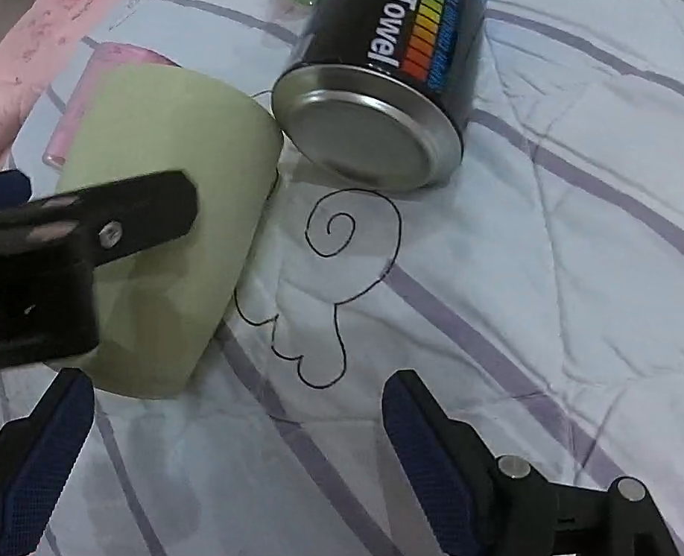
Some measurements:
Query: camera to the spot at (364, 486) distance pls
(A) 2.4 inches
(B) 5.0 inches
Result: B
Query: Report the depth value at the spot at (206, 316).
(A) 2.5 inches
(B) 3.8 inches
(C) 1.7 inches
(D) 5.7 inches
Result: D
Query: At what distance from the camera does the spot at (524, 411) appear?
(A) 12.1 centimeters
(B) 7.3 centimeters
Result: A
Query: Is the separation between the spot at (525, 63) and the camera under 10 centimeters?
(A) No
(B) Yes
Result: A
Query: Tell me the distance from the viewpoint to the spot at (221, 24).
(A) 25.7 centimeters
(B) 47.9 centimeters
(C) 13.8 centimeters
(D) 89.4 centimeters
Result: A
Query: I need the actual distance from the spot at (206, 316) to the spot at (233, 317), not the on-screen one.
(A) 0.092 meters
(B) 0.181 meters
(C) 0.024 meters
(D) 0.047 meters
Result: C
